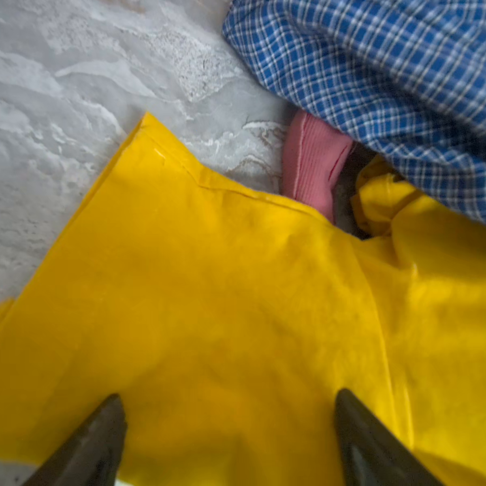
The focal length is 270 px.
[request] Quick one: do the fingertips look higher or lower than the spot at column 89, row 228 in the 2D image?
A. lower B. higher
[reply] A. lower
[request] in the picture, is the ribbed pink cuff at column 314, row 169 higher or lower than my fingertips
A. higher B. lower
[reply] A. higher
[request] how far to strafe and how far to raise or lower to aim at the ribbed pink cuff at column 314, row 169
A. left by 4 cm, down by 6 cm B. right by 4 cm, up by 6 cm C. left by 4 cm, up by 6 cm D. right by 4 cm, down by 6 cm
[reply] B. right by 4 cm, up by 6 cm
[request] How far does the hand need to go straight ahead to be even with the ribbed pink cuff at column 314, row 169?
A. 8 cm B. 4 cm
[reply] A. 8 cm
